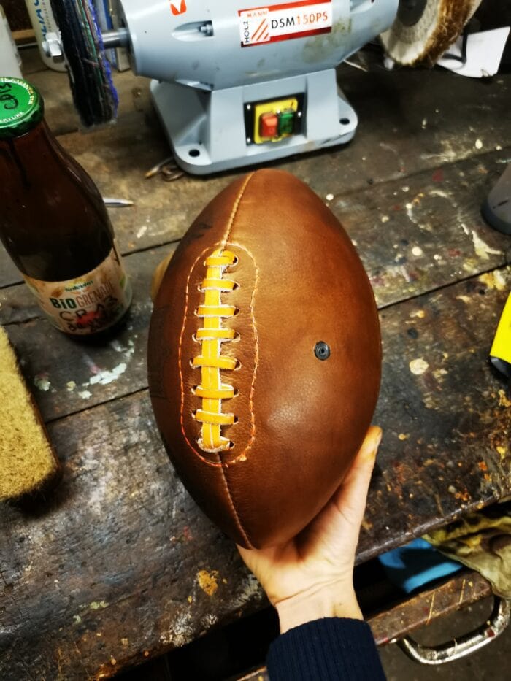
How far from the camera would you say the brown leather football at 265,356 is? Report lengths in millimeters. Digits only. 504
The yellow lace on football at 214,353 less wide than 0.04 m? Yes
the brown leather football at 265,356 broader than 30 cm No
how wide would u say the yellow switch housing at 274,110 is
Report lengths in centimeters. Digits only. 5.3
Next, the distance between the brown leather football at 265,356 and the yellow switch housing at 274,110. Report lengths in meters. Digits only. 0.436
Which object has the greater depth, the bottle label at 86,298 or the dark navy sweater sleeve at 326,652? bottle label
